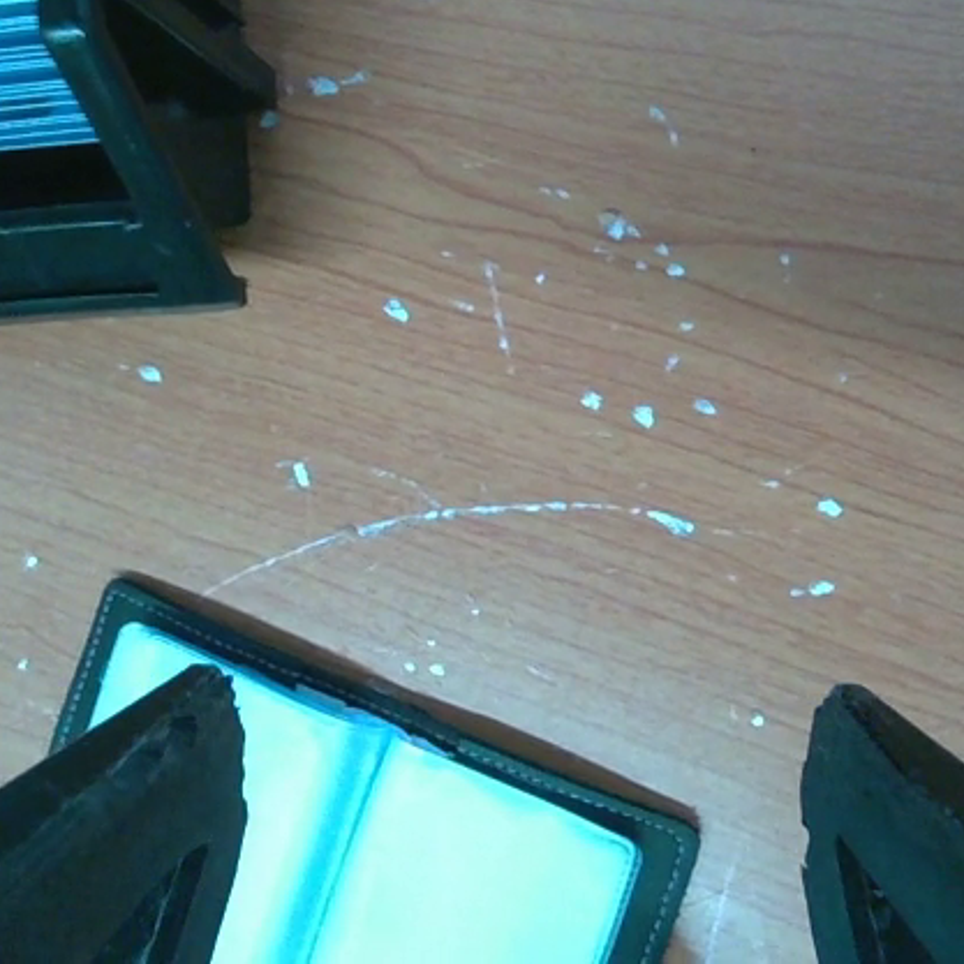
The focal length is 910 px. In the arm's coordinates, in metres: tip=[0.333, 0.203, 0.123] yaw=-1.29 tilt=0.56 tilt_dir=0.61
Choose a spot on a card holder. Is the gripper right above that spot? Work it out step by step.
Card holder: at (424, 789)
Where the gripper would land: (633, 567)
Gap right in the image: about -0.048 m
Gap up in the image: about -0.052 m
Image right, in the arm's axes = (cos(yaw), sin(yaw)) = (cos(-1.29), sin(-1.29)) = (0.277, -0.961)
Image up, in the arm's axes = (-sin(yaw), cos(yaw)) = (0.961, 0.277)
Move = gap right * image right + gap up * image up = -0.048 * (0.277, -0.961) + (-0.052) * (0.961, 0.277) = (-0.063, 0.032) m
Target = tip + move = (0.333, 0.203) + (-0.063, 0.032) = (0.270, 0.235) m
Distance to move = sqrt((-0.063)^2 + 0.032^2) = 0.071 m
Lined up (within 0.02 m)? 0.071 >= 0.02, so no
